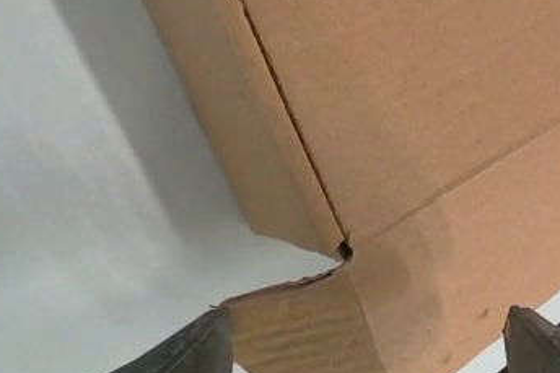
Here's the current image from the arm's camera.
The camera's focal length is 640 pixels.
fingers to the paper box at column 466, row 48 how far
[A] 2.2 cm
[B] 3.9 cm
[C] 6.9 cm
[C] 6.9 cm
